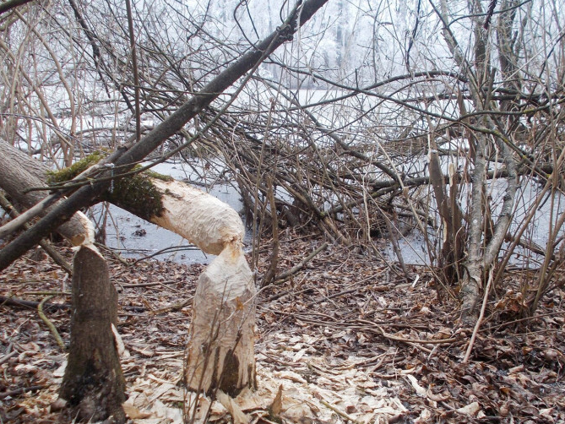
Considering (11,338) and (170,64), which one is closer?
(11,338)

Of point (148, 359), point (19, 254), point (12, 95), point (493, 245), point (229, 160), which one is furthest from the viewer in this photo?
point (229, 160)

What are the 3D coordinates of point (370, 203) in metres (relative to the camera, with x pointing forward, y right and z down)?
(6.33, 1.08, -0.09)

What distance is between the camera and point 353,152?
6.00 metres

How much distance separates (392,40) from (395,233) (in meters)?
2.32

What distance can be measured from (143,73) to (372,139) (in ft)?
8.41

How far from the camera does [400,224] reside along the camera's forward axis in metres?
7.23

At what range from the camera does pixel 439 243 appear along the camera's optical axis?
173 inches

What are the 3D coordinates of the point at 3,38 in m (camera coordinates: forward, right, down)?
(4.67, -2.46, -1.52)

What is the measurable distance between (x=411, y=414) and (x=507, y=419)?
1.55ft

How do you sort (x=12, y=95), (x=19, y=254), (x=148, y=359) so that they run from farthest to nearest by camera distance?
(x=12, y=95), (x=148, y=359), (x=19, y=254)

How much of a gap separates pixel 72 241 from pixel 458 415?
6.71 ft

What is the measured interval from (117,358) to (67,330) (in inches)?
52.0

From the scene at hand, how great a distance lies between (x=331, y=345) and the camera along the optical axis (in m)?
3.35

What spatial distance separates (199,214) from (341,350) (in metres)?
1.49

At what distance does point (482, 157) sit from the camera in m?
4.01

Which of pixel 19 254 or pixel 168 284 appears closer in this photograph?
pixel 19 254

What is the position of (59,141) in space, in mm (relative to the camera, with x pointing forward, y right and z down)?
(5225, -2223, -698)

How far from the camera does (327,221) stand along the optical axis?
21.7 feet

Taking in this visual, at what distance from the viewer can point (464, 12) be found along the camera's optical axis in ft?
17.8

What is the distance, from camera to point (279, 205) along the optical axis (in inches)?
282

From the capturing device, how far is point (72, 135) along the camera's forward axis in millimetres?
4685
